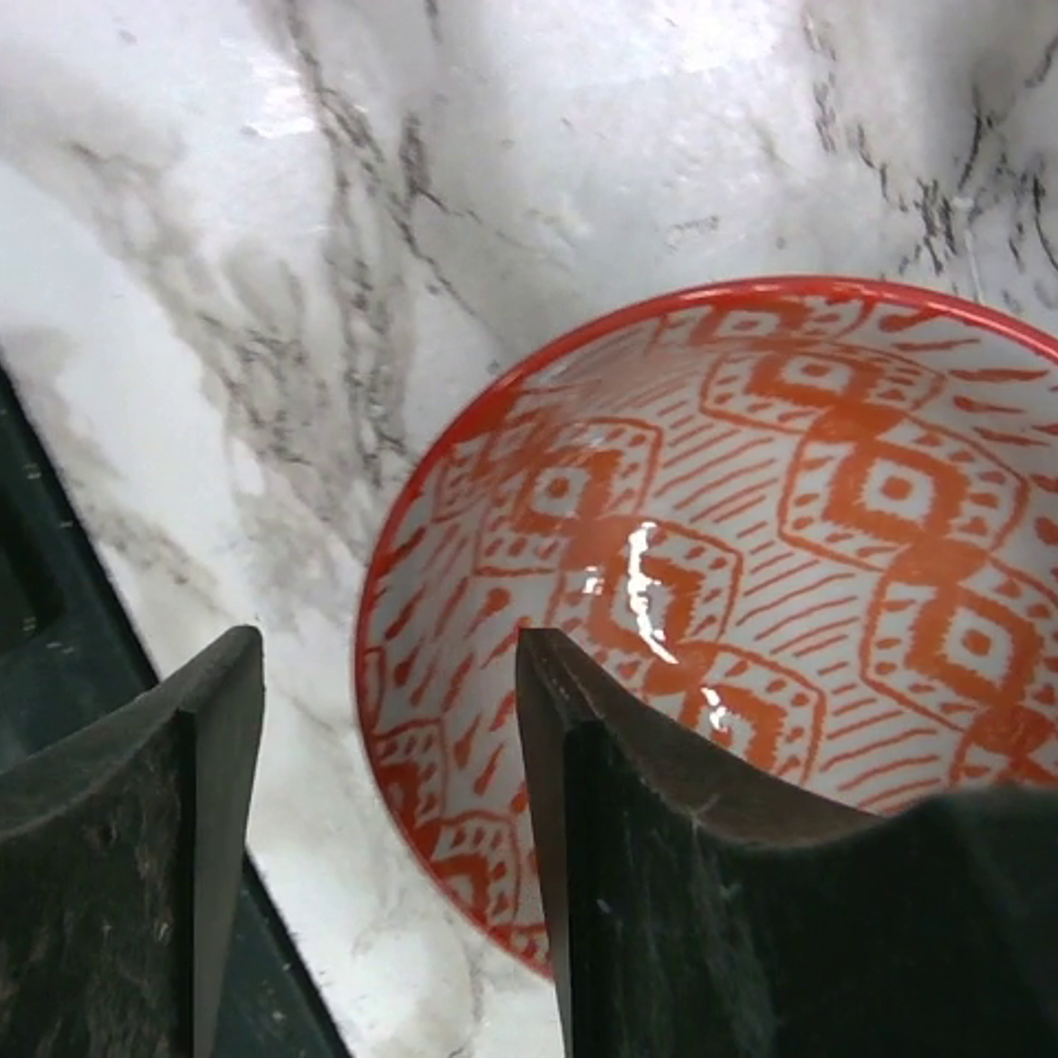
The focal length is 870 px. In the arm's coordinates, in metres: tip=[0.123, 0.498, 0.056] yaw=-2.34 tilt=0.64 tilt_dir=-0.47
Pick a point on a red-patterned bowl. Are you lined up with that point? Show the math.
Red-patterned bowl: at (823, 508)
Going straight down, the gripper lands at: (389, 639)
Gap right in the picture ≈ 0.073 m
Gap up in the picture ≈ 0.021 m
Picture right, in the arm's axes = (cos(yaw), sin(yaw)) = (cos(-2.34), sin(-2.34)) = (-0.696, -0.718)
Picture up, in the arm's axes = (-sin(yaw), cos(yaw)) = (0.718, -0.696)
Move = gap right * picture right + gap up * picture up = 0.073 * (-0.696, -0.718) + 0.021 * (0.718, -0.696) = (-0.036, -0.067) m
Target = tip + move = (0.123, 0.498) + (-0.036, -0.067) = (0.087, 0.431) m
Length of the move = sqrt((-0.036)^2 + (-0.067)^2) = 0.076 m
Lined up (within 0.02 m)? 0.076 >= 0.02, so no
